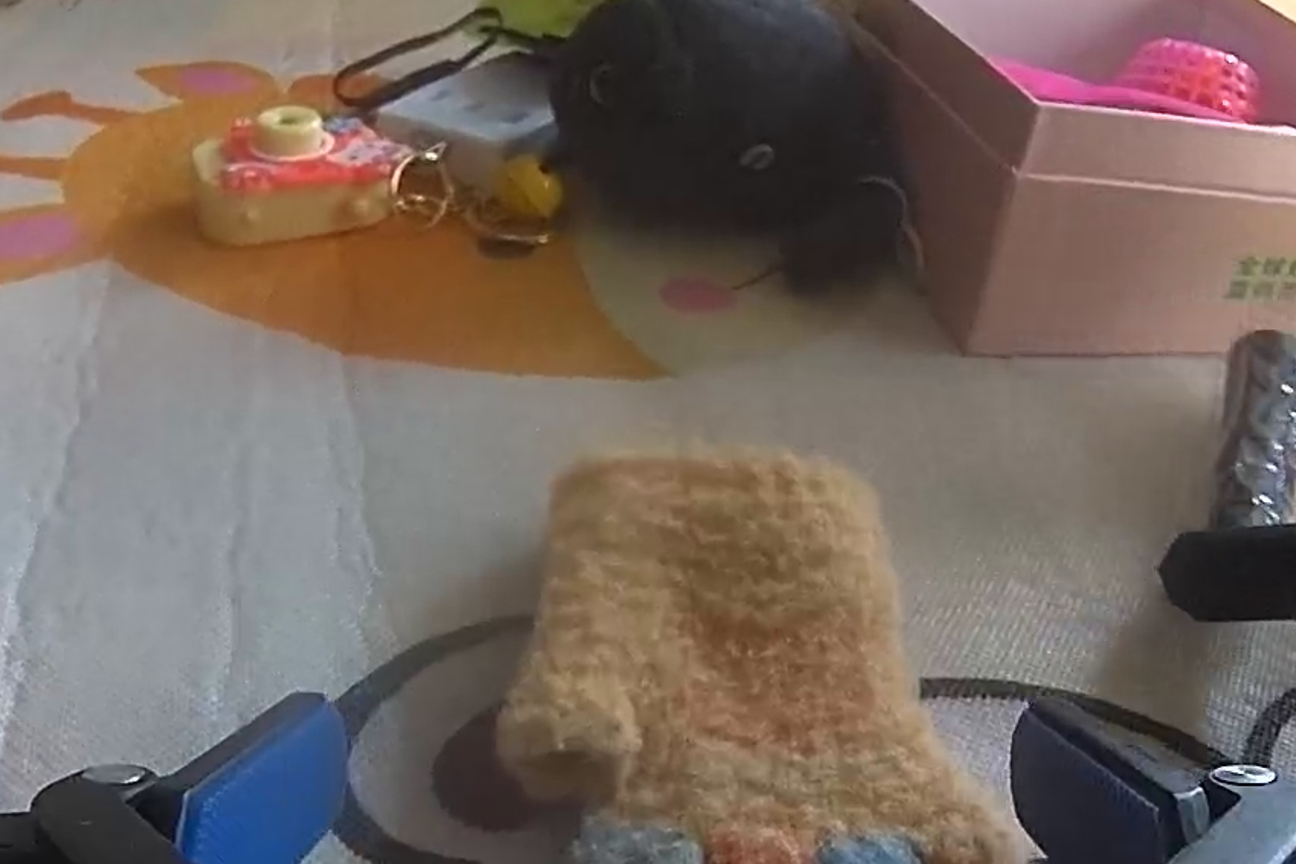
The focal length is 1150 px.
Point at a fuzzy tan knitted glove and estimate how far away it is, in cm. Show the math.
Pixel: (748, 664)
Endpoints: (534, 799), (902, 635)
Size in pixels = √((902 − 534)² + (799 − 635)²) = 403 px
True size ≈ 6.1 cm
Depth = focal length × true size ÷ size in pixels = 1150 × 6.1 ÷ 403 = 17.4 cm
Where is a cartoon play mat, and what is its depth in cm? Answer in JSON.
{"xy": [61, 374], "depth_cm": 23.5}
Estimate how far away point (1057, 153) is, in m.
0.249
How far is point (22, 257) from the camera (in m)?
0.270
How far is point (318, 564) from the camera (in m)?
0.201
